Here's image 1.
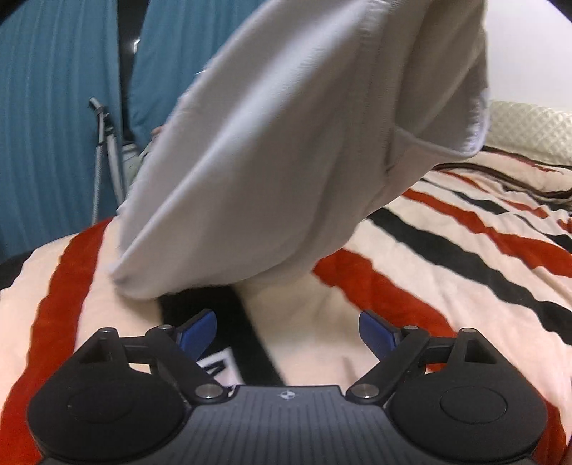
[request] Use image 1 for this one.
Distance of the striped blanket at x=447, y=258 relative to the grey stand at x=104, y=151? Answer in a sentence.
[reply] From the grey stand at x=104, y=151 to the striped blanket at x=447, y=258 it is 150.9 centimeters.
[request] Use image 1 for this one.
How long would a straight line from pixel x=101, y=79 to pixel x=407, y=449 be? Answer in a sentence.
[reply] Pixel x=407, y=449 lies at a distance from pixel x=101, y=79 of about 188.1 centimeters.
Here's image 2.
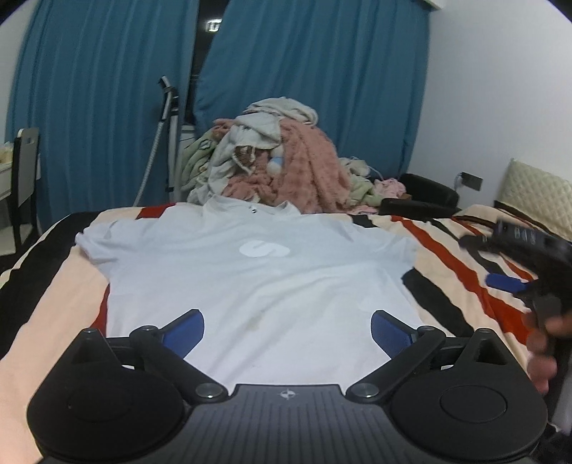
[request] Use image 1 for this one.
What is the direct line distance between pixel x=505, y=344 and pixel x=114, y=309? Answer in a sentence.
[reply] The distance separating pixel x=505, y=344 and pixel x=114, y=309 is roughly 44.5 centimeters.
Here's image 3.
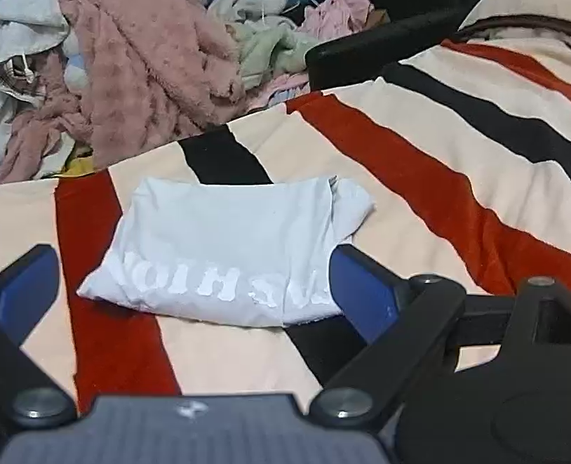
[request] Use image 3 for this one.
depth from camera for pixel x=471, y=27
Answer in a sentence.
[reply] Pixel x=471, y=27 sits 114.7 centimeters from the camera.
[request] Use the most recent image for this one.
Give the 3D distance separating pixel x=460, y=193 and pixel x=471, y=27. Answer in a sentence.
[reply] The direct distance between pixel x=460, y=193 and pixel x=471, y=27 works out to 72.4 centimeters.
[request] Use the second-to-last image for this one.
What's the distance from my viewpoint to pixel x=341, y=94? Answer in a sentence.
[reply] Relative to the camera, pixel x=341, y=94 sits at a depth of 174.6 centimeters.
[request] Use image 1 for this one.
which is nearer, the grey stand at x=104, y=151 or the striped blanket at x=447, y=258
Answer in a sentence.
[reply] Of the grey stand at x=104, y=151 and the striped blanket at x=447, y=258, the shallower in depth is the striped blanket.
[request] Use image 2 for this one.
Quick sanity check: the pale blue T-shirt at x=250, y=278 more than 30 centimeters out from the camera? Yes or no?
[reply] Yes.
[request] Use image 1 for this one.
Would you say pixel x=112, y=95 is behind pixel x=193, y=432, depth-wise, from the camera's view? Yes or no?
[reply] Yes.
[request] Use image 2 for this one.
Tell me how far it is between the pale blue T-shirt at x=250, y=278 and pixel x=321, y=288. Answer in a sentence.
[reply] Taking depth into account, the pale blue T-shirt at x=250, y=278 and pixel x=321, y=288 are 12.5 centimeters apart.
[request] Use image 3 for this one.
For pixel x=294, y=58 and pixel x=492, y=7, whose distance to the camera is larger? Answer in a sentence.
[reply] Seen from the camera, of pixel x=294, y=58 and pixel x=492, y=7 the further one is pixel x=294, y=58.
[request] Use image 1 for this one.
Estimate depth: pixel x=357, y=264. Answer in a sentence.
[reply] The range from the camera to pixel x=357, y=264 is 36.4 centimeters.
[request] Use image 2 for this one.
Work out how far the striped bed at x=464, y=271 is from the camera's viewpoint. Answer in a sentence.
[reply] The camera sees the striped bed at x=464, y=271 at a depth of 67.7 centimeters.
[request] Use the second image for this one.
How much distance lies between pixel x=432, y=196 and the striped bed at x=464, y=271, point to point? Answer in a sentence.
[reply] The actual distance between pixel x=432, y=196 and the striped bed at x=464, y=271 is close to 137.0 centimeters.
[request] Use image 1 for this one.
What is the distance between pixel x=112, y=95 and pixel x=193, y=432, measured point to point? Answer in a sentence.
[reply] The real-world distance between pixel x=112, y=95 and pixel x=193, y=432 is approximately 179.7 centimeters.
